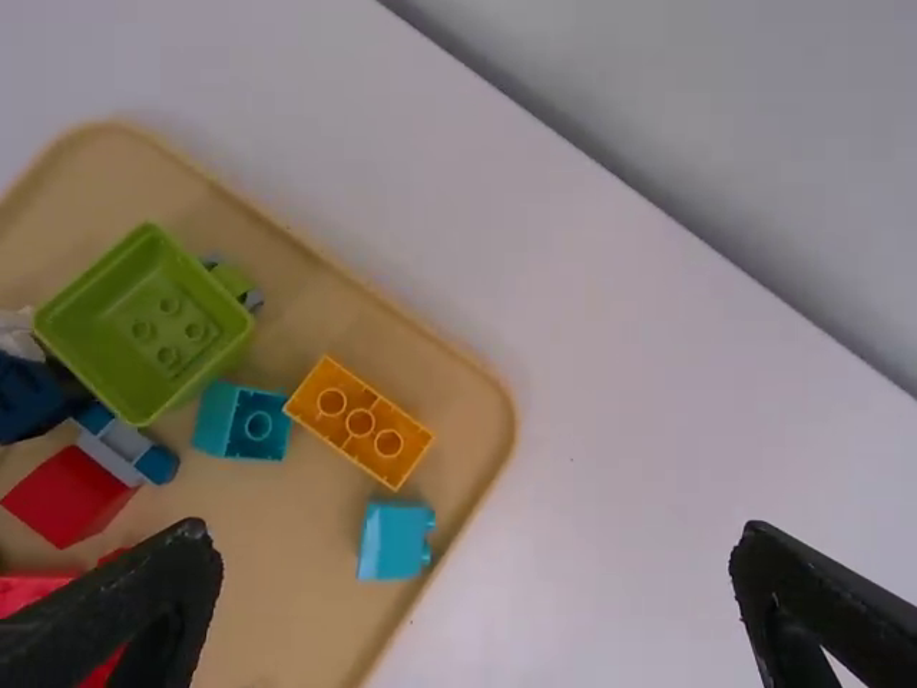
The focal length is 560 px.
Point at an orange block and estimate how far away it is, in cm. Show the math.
Position in the image: (360, 423)
Edges: (302, 381), (416, 463)
Apparent size = √((416 - 302)² + (463 - 381)²) = 140 px
Actual size ≈ 6.5 cm
Distance = focal length · actual size / apparent size = 560 · 6.5 / 140 = 26.0 cm
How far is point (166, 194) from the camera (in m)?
0.28
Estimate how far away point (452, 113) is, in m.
0.30
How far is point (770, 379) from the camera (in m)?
0.32
